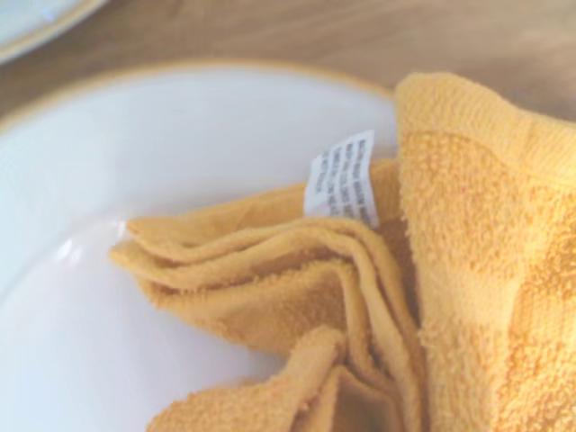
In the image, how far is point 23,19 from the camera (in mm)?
203

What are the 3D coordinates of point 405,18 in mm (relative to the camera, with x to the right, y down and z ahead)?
(45, -82, 221)

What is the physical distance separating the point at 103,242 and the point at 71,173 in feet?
0.085

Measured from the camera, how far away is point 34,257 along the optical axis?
0.185 m

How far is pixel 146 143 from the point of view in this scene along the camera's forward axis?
18.7 cm

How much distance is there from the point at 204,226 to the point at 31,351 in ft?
0.235

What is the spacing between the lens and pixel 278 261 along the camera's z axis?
16.4 cm

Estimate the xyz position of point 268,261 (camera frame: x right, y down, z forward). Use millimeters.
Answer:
(-8, 13, 165)

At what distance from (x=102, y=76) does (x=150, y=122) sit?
1.72 inches

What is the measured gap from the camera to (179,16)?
0.721 feet

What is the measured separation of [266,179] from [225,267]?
0.038 meters

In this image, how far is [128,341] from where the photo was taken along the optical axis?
0.183 m

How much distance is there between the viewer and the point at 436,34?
220mm

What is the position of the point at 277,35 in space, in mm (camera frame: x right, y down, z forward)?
(-7, -74, 219)

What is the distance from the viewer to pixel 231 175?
0.621 feet

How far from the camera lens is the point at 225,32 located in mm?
219

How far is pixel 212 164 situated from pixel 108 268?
0.166ft

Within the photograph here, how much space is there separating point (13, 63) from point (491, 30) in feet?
0.624
